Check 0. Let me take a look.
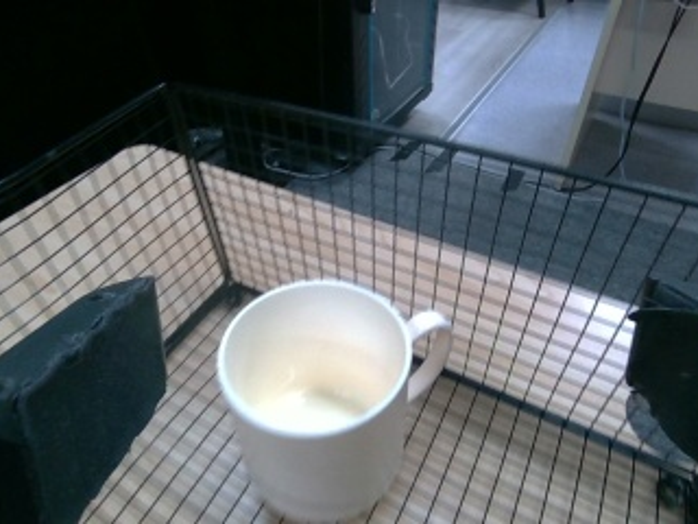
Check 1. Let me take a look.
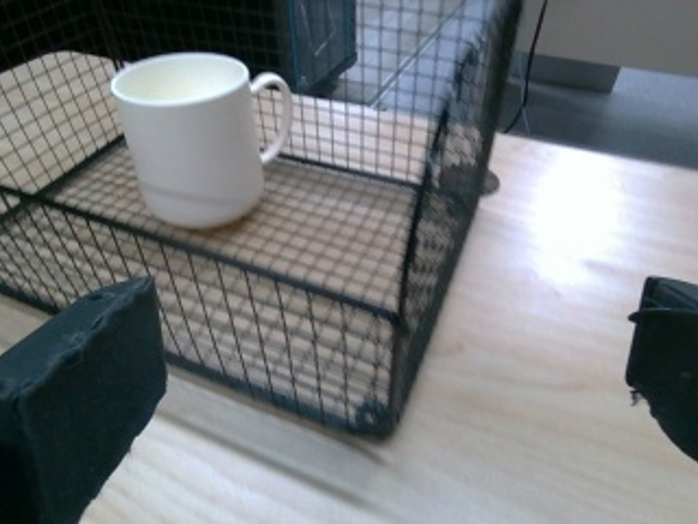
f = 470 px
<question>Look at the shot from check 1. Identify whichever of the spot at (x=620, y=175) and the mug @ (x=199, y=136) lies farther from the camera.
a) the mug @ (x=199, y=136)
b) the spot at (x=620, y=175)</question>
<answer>b) the spot at (x=620, y=175)</answer>
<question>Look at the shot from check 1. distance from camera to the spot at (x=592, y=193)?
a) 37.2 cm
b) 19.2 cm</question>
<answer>a) 37.2 cm</answer>
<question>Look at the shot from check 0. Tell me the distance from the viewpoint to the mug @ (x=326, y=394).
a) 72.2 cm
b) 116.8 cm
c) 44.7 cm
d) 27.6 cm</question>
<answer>d) 27.6 cm</answer>
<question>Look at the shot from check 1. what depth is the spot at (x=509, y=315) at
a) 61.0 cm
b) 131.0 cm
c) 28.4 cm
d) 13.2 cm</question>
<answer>c) 28.4 cm</answer>
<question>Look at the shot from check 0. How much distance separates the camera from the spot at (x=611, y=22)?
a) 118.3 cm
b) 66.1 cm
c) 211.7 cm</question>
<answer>a) 118.3 cm</answer>
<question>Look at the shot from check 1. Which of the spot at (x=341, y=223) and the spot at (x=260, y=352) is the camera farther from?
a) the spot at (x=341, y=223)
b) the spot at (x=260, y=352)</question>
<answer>a) the spot at (x=341, y=223)</answer>
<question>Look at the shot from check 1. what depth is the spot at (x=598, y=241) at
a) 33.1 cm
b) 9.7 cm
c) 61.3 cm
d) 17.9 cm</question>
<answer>a) 33.1 cm</answer>
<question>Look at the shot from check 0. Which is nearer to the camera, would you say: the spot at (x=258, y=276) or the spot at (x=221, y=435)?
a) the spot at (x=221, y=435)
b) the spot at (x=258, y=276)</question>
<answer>a) the spot at (x=221, y=435)</answer>
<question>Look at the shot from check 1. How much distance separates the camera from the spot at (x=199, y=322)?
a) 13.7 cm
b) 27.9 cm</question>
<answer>b) 27.9 cm</answer>
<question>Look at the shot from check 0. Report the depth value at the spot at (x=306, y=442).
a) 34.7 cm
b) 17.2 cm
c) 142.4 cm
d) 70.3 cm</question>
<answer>b) 17.2 cm</answer>
